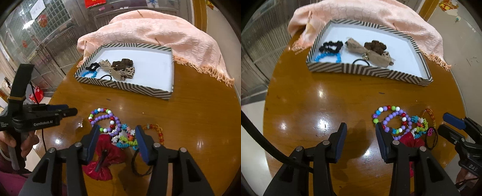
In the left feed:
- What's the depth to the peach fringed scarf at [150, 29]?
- About 11.8 in.
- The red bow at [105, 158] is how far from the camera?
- 6.3 in or so.
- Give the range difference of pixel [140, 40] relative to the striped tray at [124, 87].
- Roughly 2.9 in.
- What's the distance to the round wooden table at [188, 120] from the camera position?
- It's about 6.6 in away.
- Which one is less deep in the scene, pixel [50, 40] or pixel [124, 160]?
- Pixel [124, 160] is the nearer one.
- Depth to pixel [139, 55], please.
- Depth: 12.9 in.
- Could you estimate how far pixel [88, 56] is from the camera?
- Around 15.4 in.
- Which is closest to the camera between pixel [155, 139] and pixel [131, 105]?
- Pixel [155, 139] is closer to the camera.
